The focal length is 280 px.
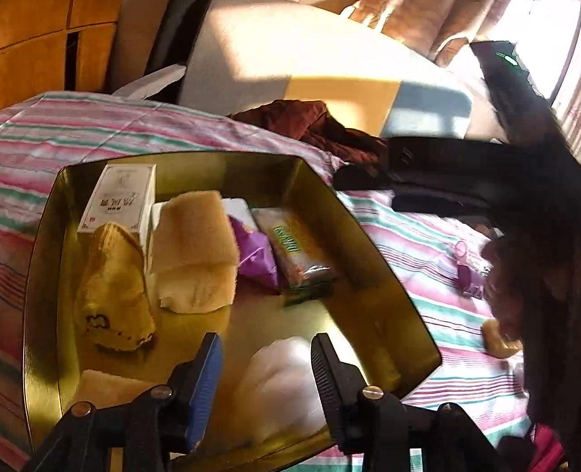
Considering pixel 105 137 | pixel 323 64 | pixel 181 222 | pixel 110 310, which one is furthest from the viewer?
pixel 323 64

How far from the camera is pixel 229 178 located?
12.04 inches

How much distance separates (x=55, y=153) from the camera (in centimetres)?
27.8

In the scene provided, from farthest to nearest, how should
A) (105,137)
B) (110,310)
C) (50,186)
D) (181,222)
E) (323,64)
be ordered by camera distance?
(323,64) → (105,137) → (50,186) → (181,222) → (110,310)

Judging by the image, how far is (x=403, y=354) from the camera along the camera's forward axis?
211 millimetres

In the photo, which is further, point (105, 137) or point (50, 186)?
point (105, 137)

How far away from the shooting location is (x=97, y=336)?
0.418 feet

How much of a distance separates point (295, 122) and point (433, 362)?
542 mm

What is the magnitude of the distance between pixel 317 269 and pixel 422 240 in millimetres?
255

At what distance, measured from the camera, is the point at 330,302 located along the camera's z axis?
250 millimetres

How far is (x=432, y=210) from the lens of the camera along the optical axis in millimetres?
193

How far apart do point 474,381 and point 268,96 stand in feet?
3.20

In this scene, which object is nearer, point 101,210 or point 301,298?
point 101,210

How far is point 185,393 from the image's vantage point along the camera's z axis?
67 millimetres

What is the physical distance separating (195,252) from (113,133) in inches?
13.62

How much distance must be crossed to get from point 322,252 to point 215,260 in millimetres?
141

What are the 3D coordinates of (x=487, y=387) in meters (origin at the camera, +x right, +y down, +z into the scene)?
(0.253, 0.175, 0.240)

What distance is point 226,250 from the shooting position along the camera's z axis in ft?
0.50

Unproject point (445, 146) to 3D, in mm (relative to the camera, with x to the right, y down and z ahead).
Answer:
(69, -41, 104)

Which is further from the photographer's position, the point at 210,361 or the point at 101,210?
the point at 101,210

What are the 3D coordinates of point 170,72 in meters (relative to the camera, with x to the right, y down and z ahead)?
(-0.374, -0.554, 0.731)

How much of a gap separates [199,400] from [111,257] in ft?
0.37

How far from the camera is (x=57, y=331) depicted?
0.14 m
